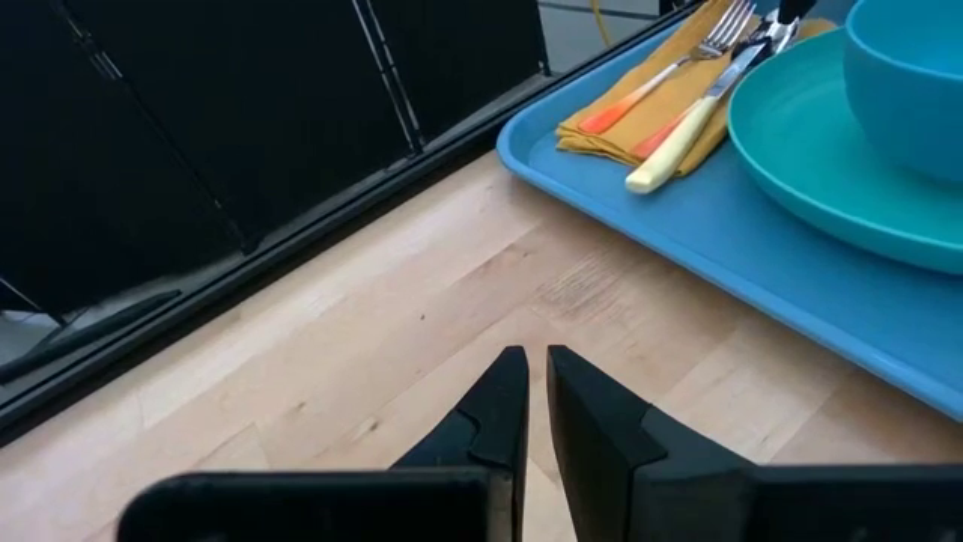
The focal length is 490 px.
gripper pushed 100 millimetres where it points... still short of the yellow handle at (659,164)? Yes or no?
yes
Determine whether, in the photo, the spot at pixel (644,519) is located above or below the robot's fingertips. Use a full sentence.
In the photo, the spot at pixel (644,519) is below the robot's fingertips.
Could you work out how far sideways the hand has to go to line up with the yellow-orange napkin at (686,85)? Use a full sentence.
To line the gripper up with the yellow-orange napkin at (686,85), it needs to move 15.0 centimetres right.
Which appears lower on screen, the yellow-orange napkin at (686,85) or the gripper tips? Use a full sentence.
The gripper tips are lower in the picture.
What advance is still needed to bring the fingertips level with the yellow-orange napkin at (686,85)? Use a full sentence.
The axial distance from the jaws to the yellow-orange napkin at (686,85) is 32.0 centimetres.
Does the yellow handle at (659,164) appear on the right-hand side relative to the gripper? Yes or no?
yes
